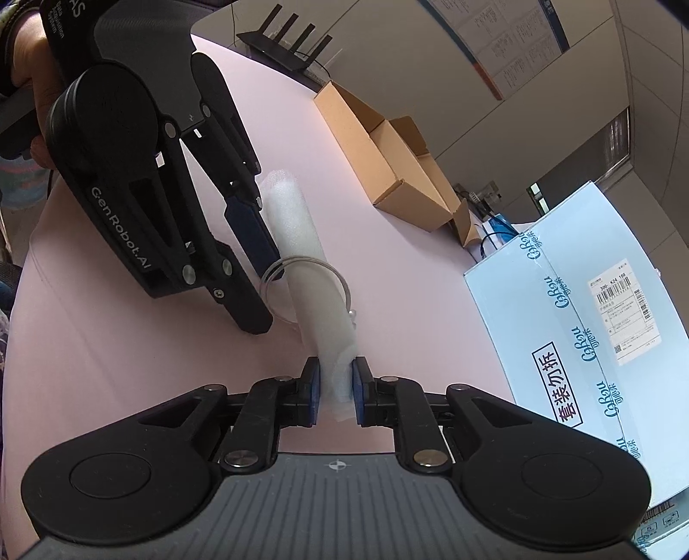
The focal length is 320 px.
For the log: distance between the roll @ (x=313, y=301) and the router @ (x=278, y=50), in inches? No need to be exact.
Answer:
Just about 52 inches.
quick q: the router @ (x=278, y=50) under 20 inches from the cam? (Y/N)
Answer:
N
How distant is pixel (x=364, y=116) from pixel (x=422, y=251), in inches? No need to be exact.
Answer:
I get 13 inches.
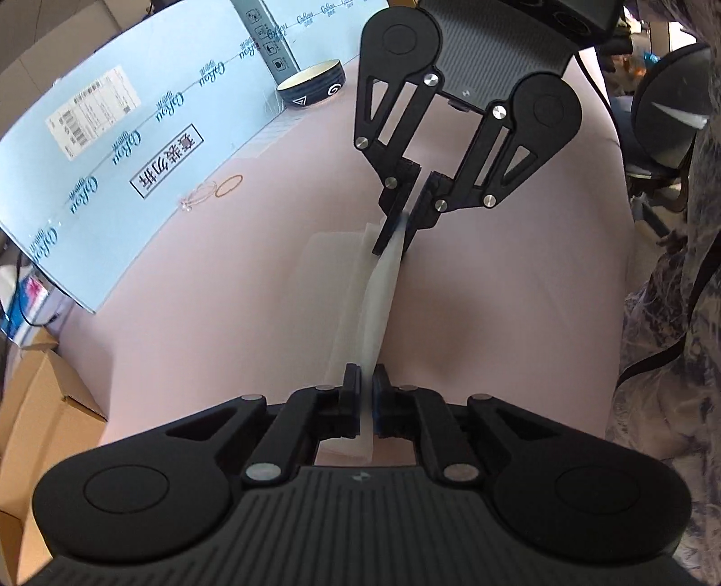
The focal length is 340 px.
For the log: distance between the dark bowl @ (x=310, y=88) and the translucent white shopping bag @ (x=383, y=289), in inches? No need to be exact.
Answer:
Just about 16 inches.
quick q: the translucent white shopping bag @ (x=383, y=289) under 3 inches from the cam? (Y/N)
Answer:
N
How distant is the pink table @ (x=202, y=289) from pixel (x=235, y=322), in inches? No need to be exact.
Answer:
I get 3 inches.
